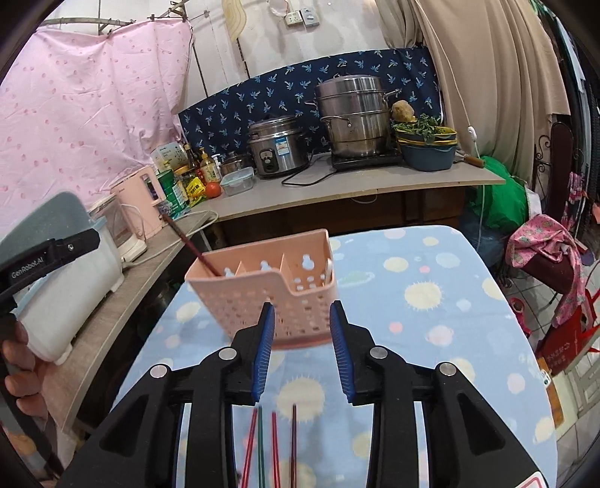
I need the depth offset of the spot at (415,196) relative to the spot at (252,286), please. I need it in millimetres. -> 512
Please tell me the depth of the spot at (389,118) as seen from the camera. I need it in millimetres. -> 767
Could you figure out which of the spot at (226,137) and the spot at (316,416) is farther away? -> spot at (226,137)
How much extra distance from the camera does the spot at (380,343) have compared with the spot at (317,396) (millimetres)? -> 39
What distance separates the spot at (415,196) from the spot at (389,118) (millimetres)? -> 332
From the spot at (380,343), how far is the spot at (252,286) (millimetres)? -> 185
